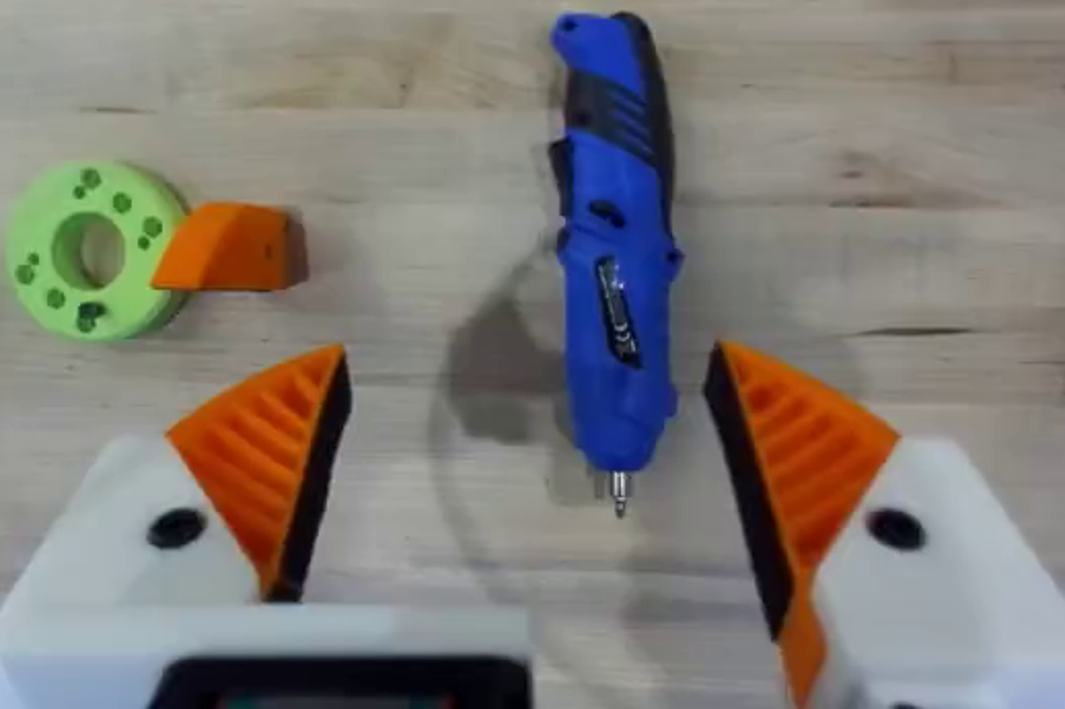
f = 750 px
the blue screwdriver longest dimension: 199 mm
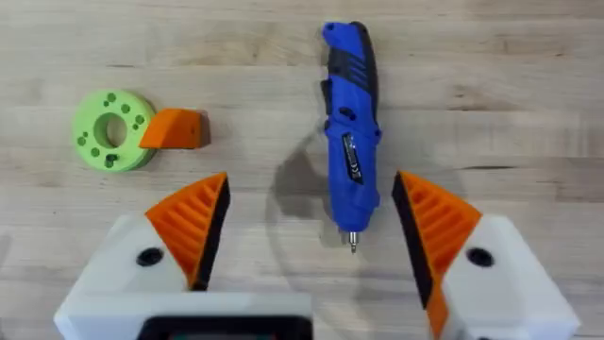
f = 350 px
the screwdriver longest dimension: 199 mm
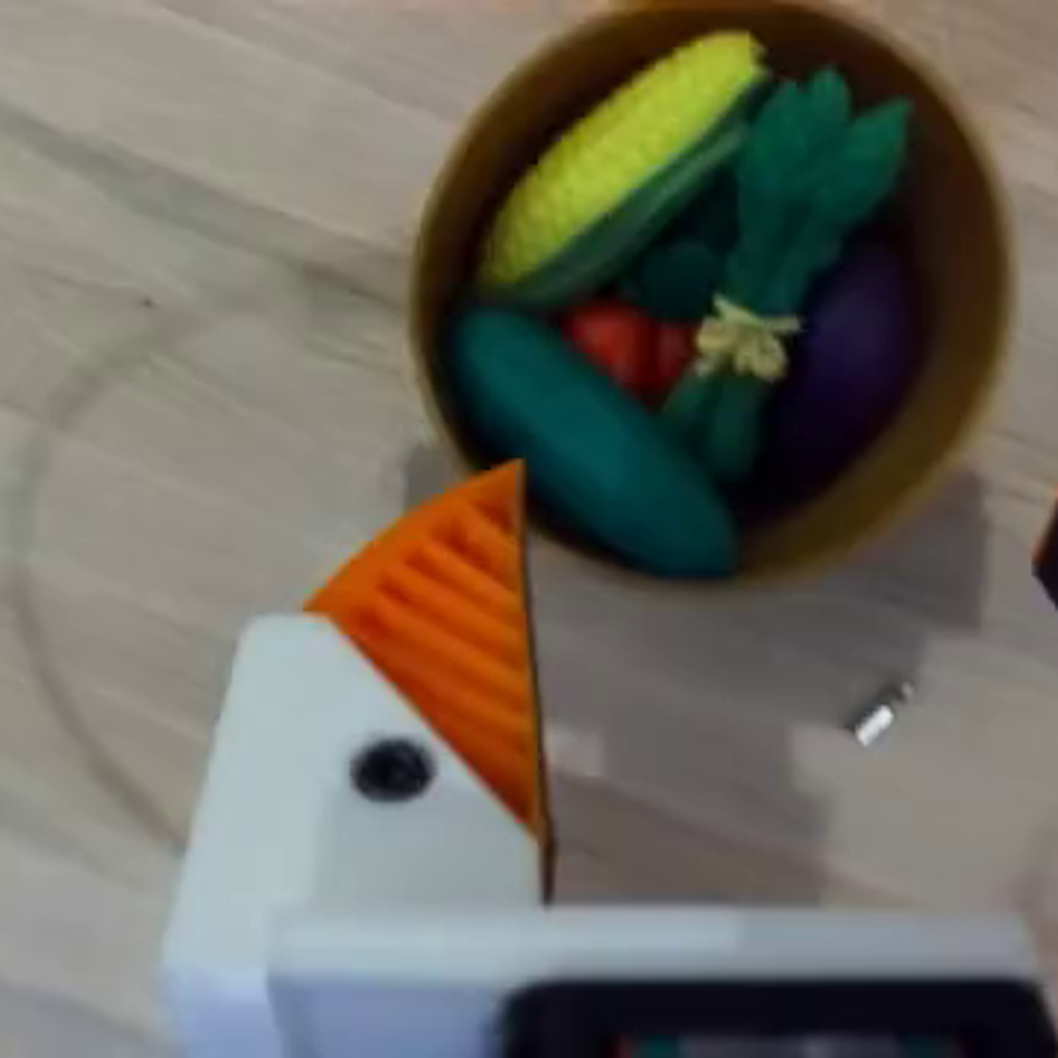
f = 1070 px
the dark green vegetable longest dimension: 95 mm
